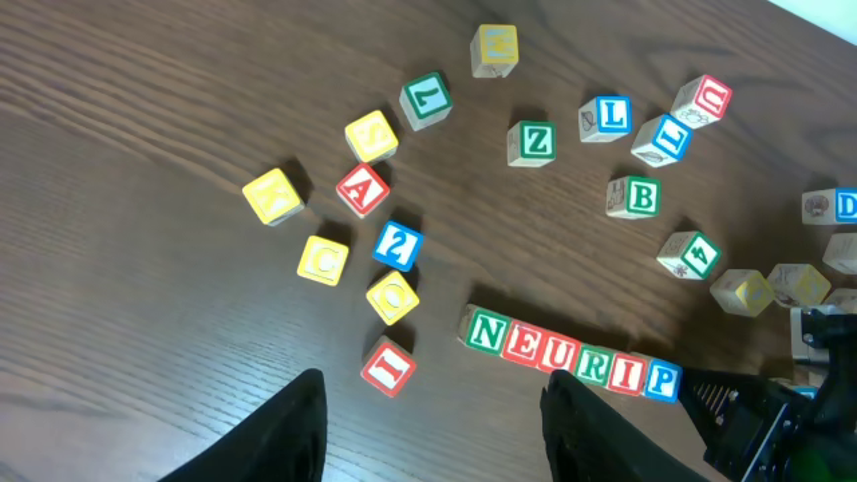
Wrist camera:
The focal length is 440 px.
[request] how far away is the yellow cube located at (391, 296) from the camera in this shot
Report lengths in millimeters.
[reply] 318
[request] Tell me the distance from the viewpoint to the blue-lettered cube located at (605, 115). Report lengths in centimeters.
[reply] 35.0
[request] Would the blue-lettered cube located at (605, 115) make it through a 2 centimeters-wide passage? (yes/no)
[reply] no
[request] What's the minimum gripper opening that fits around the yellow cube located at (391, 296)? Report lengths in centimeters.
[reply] 3.0
